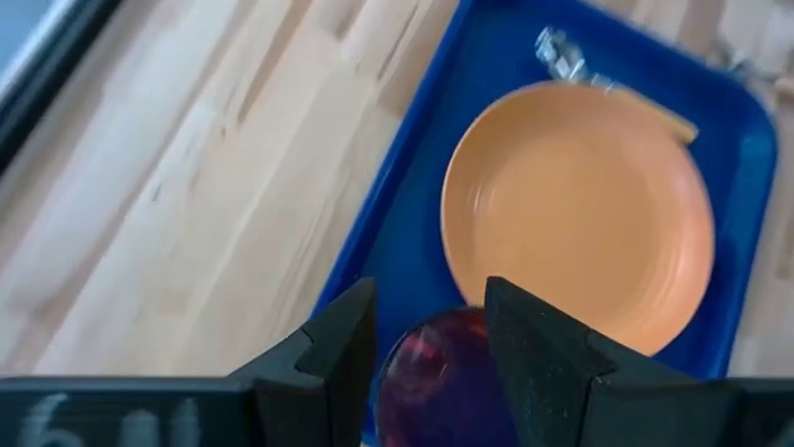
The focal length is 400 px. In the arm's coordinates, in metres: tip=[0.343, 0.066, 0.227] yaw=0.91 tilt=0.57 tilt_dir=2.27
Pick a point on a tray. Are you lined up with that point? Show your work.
Tray: pixel (484, 63)
Where the gripper would land: (375, 307)
Gap right in the picture: about 0.105 m
Gap up in the picture: about 0.235 m
Picture right, in the arm's axes = (cos(yaw), sin(yaw)) = (cos(0.91), sin(0.91)) = (0.614, 0.790)
Picture up, in the arm's axes = (-sin(yaw), cos(yaw)) = (-0.790, 0.614)
Move = gap right * picture right + gap up * picture up = 0.105 * (0.614, 0.790) + 0.235 * (-0.790, 0.614) = (-0.121, 0.227) m
Goal = tip + move = (0.343, 0.066) + (-0.121, 0.227) = (0.222, 0.293) m
Length of the move = sqrt((-0.121)^2 + 0.227^2) = 0.257 m
Lined up (within 0.02 m)? 0.257 >= 0.02, so no
